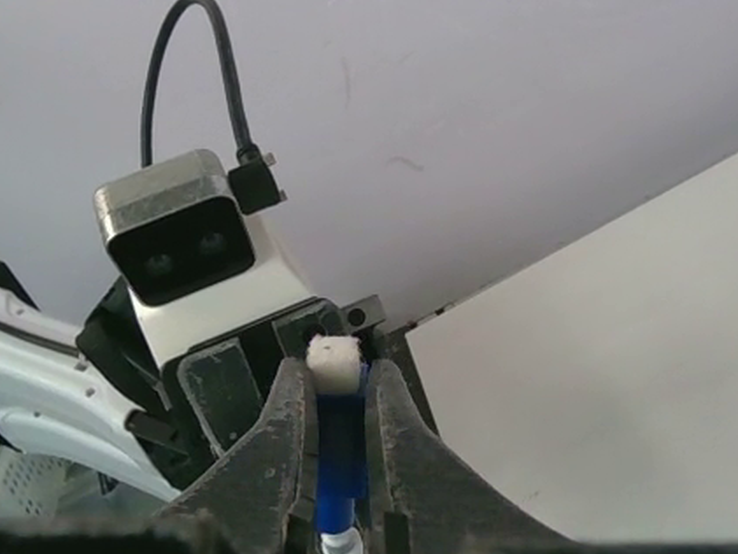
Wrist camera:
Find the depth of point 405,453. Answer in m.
about 0.096 metres
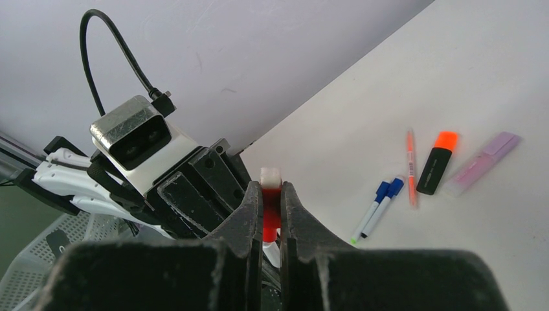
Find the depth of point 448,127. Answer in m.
about 0.439 metres
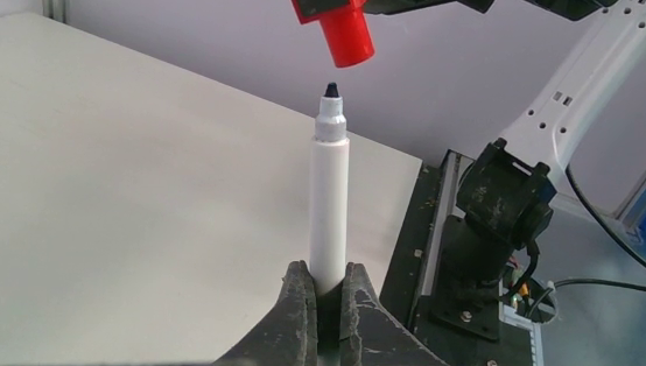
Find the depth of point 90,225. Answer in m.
about 0.474 metres
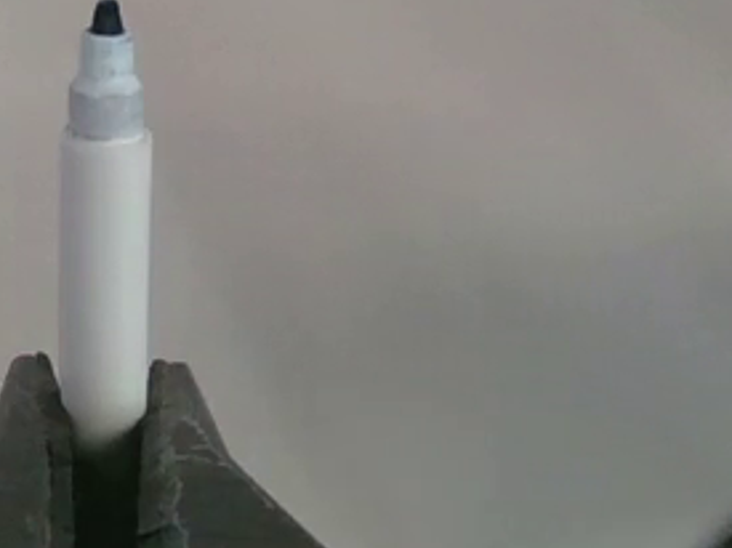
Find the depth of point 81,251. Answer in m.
about 0.107 metres
